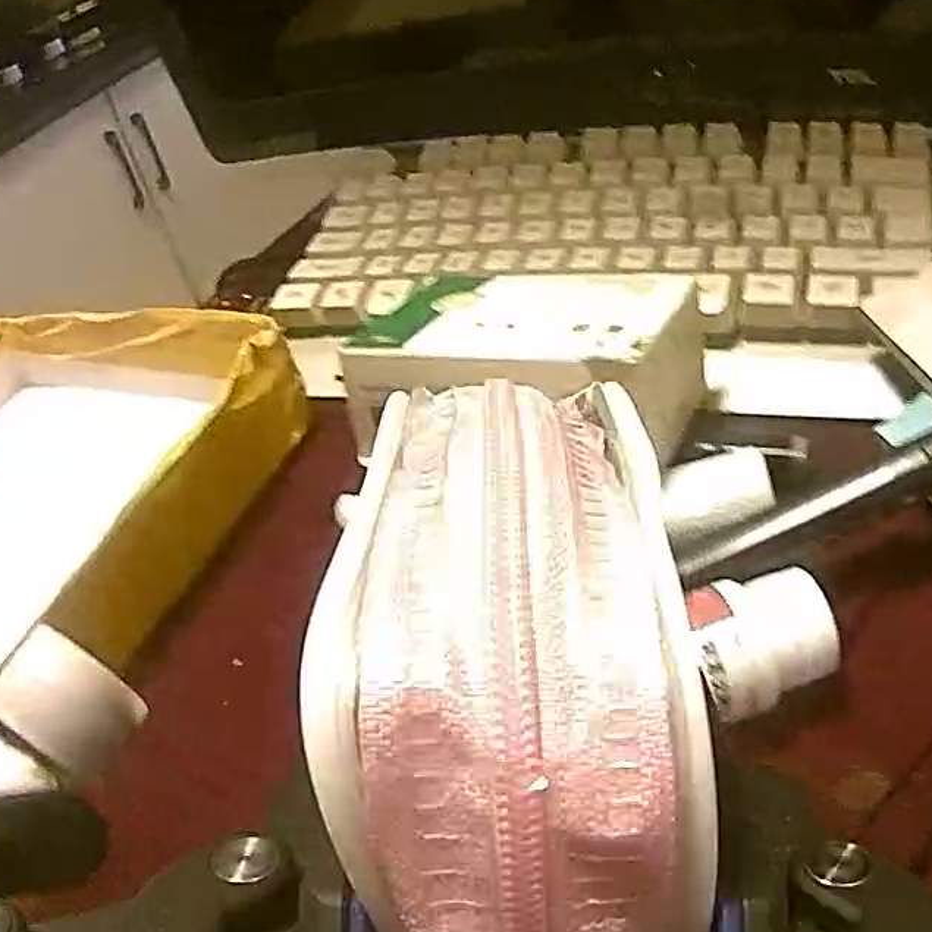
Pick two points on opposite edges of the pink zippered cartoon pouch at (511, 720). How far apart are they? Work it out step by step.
Physical size ≈ 3.7 cm
Edges: (305, 736), (706, 706)
Size in the image = √((706 − 305)² + (736 − 706)²) = 402 px
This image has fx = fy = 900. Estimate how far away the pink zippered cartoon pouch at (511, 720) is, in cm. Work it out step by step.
Distance from the camera = focal length × physical size / size in the image = 900 × 3.7 / 402 = 8.3 cm
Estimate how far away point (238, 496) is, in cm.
31.7
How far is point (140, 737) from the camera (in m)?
0.25
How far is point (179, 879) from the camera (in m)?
0.07
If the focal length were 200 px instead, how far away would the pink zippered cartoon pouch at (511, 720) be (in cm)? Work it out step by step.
Distance from the camera = focal length × physical size / size in the image = 200 × 3.7 / 402 = 1.8 cm
